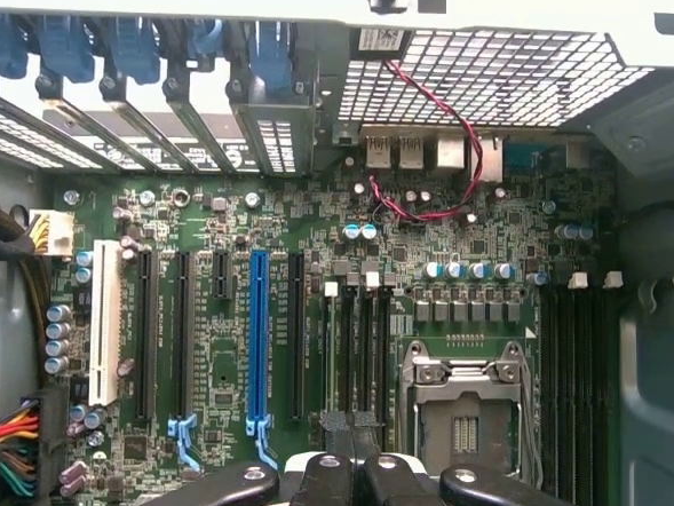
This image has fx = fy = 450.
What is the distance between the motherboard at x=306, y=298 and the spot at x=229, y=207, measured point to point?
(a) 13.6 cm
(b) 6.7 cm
(b)
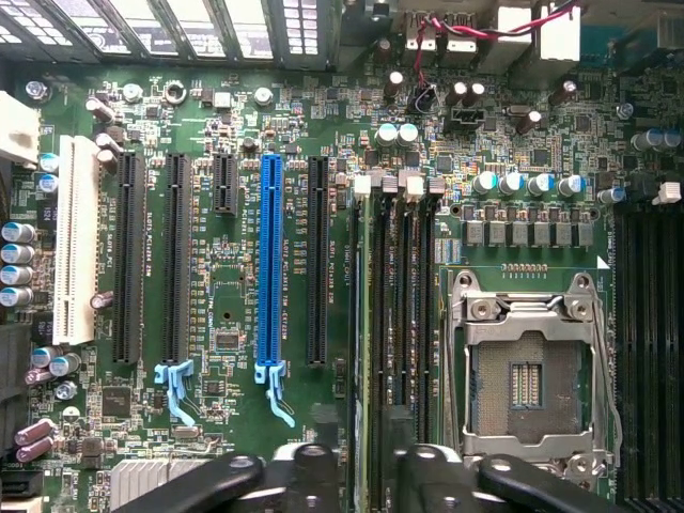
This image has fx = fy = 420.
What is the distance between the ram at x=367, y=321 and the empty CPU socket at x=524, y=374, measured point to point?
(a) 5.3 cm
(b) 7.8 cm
(b)
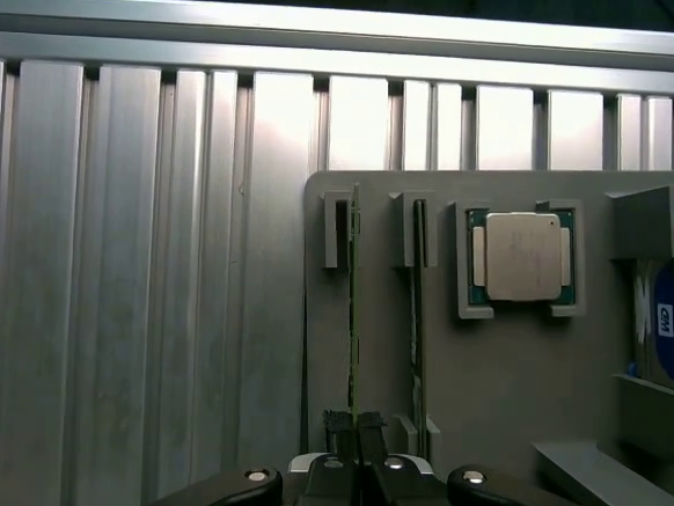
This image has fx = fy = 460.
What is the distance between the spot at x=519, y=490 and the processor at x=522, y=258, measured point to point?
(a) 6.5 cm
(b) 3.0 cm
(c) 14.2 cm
(c)
